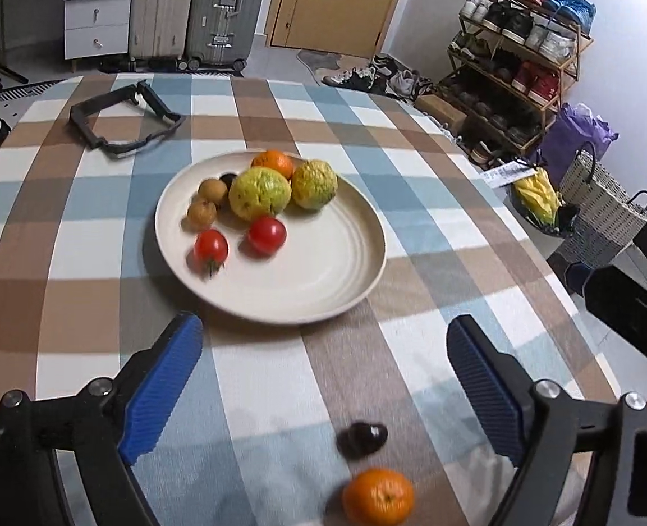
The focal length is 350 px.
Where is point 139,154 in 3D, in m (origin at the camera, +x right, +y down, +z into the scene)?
(-0.204, -0.114, 0.328)

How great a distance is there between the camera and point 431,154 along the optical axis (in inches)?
19.94

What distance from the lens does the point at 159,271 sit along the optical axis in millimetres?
250

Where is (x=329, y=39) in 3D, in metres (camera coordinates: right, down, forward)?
(0.041, -1.615, 2.128)

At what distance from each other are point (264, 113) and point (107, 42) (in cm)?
145.6

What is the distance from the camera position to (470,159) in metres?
1.57

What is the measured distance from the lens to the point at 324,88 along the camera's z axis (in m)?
0.57

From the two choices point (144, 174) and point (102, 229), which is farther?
point (144, 174)

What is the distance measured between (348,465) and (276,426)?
53 mm

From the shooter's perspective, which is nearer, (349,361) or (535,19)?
(349,361)

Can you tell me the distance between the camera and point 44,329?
0.609 ft

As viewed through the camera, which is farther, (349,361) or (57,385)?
(349,361)

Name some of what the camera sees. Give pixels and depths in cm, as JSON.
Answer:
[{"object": "loose orange", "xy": [377, 497], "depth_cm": 15.9}, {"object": "small dark fruit", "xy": [361, 437], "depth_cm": 19.5}, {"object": "large yellow-green fruit", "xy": [258, 193], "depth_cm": 27.2}, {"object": "cream plate", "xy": [333, 263], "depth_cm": 30.3}]

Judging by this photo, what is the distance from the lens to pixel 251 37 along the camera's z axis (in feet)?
4.80

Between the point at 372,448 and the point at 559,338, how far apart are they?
0.873ft

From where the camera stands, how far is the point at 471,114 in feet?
4.93

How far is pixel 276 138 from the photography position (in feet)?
1.36

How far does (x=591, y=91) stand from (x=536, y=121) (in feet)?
1.16
